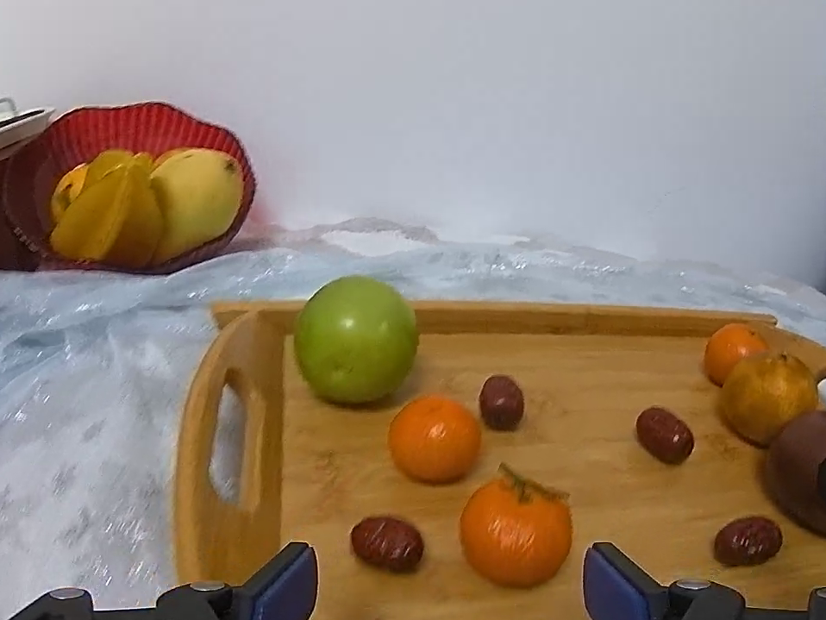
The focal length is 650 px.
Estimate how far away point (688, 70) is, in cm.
60.9
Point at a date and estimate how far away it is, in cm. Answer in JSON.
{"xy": [387, 541], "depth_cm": 21.6}
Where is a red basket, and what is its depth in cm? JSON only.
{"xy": [139, 128], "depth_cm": 51.4}
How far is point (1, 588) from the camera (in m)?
0.20
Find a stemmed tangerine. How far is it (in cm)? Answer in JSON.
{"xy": [516, 532], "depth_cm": 21.3}
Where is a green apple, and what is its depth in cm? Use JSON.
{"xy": [357, 338], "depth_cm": 27.9}
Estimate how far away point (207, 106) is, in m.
0.57
